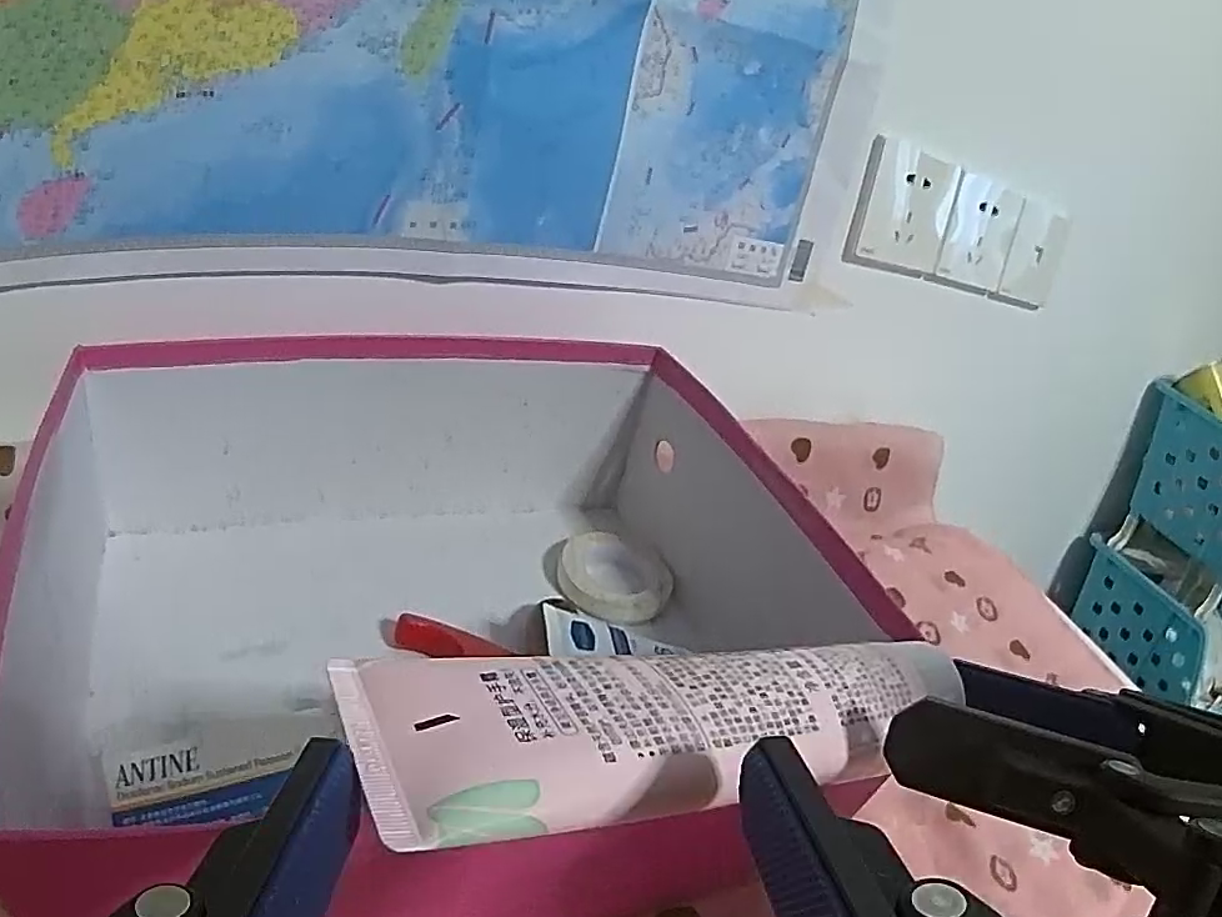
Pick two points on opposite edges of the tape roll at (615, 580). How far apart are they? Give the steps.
Real size ≈ 6.0 cm
Opposite edges: (560, 554), (666, 605)
Size in the image = √((666 − 560)² + (605 − 554)²) = 118 px
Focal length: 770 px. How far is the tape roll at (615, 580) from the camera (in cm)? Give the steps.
Distance = focal length × real size / size in the image = 770 × 6.0 / 118 = 39.2 cm
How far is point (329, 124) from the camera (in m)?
0.302
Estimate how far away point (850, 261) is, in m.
0.452
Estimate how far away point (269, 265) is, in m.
0.332
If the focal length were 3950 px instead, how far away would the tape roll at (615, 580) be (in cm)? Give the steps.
Distance = focal length × real size / size in the image = 3950 × 6.0 / 118 = 200.8 cm
